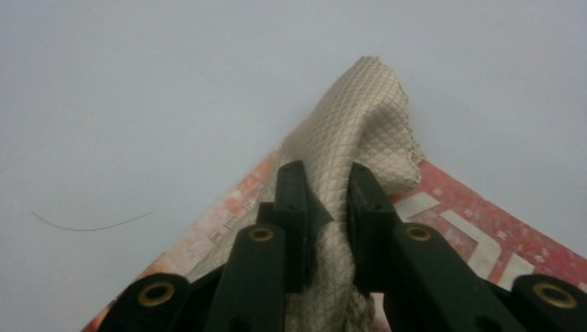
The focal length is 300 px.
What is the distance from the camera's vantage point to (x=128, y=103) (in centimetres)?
15.5

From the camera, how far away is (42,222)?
124 mm

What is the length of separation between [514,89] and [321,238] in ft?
0.465

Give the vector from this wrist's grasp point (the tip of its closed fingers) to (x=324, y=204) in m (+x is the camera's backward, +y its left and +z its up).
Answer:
(0.030, 0.000, -0.004)

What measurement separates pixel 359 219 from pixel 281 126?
8.2 centimetres

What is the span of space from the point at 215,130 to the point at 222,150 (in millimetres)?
12

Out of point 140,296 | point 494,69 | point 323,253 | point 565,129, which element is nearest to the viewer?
point 140,296

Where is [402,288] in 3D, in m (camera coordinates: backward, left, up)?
(-0.063, -0.023, -0.026)

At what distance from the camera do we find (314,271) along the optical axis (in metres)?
0.077

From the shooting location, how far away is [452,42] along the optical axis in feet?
0.560

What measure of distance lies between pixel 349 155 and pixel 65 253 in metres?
0.116

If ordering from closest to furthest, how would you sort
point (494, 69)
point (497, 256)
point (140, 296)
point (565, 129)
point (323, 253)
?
point (140, 296) → point (323, 253) → point (497, 256) → point (565, 129) → point (494, 69)

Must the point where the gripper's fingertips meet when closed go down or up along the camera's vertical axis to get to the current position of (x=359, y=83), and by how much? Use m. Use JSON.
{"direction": "up", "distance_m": 0.033}

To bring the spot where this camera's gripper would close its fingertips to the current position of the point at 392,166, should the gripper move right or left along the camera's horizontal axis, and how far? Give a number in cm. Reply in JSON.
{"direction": "right", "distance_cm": 2.3}

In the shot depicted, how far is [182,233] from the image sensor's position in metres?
0.120

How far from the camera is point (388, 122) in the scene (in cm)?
9.6

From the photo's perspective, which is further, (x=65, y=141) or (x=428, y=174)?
(x=65, y=141)

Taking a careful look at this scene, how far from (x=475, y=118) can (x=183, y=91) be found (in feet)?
0.482

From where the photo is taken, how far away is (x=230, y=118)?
0.486 feet

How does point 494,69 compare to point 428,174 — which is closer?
point 428,174

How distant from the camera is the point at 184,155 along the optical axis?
0.453ft

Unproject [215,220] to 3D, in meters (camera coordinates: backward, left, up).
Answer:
(-0.115, 0.030, -0.021)

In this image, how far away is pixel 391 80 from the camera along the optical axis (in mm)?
95

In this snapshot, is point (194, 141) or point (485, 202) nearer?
point (485, 202)

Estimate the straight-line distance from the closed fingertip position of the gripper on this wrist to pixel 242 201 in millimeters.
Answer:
30

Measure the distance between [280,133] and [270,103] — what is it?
20mm

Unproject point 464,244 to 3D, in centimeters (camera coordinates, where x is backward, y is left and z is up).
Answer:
(-10.8, -6.2, -2.8)
